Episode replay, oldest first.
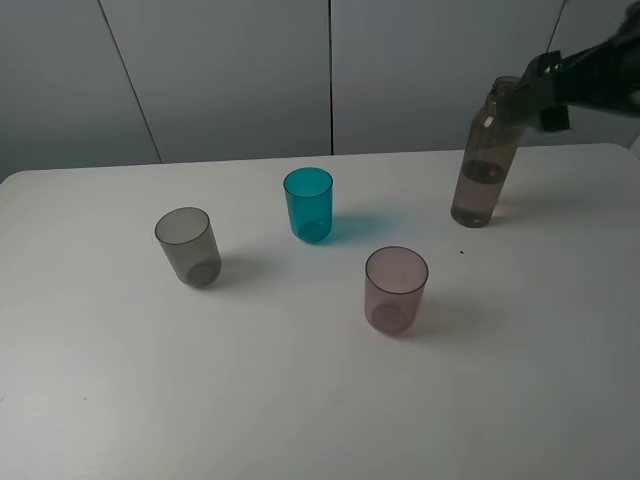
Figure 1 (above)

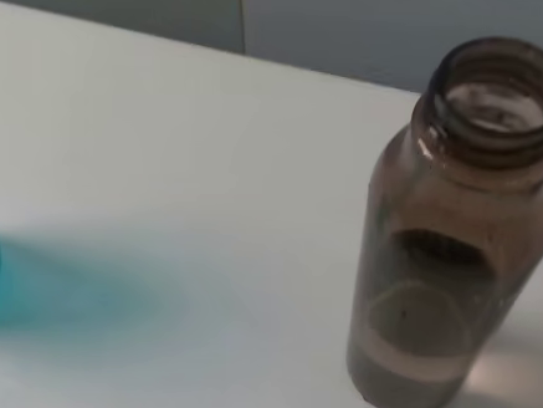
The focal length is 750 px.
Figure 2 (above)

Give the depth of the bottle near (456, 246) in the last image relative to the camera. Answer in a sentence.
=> It's about 248 mm away.
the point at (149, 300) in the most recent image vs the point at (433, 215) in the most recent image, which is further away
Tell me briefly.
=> The point at (149, 300) in the most recent image.
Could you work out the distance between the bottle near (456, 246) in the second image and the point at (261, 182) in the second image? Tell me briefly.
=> Roughly 225 mm.
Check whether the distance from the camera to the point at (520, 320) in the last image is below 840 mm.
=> Yes.
